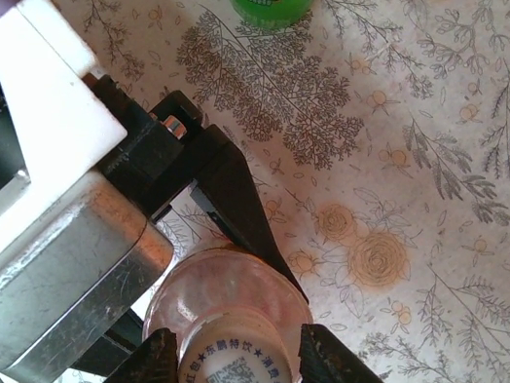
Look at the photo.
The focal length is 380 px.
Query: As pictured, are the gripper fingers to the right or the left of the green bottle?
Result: Left.
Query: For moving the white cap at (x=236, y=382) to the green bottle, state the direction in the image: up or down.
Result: Up.
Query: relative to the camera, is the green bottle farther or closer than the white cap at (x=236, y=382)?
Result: Farther.
